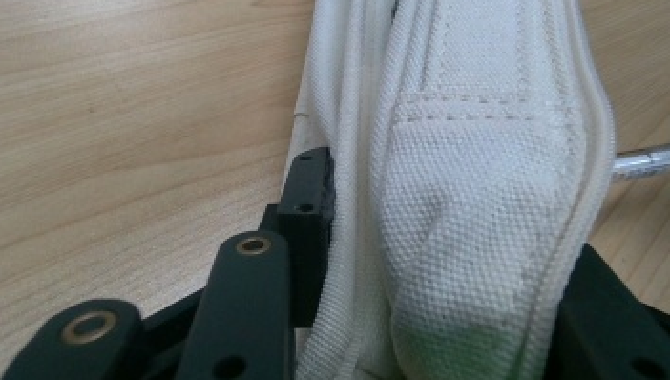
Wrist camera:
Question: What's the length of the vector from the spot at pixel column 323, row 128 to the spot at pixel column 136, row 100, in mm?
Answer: About 79 millimetres

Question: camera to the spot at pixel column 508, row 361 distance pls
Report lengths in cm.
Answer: About 6.4 centimetres

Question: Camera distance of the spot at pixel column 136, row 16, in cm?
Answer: About 17.1 centimetres

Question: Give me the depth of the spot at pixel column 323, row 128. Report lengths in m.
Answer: About 0.112 metres

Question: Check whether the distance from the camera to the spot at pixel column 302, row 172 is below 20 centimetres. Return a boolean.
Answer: True

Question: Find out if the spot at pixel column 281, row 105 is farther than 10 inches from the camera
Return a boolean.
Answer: False

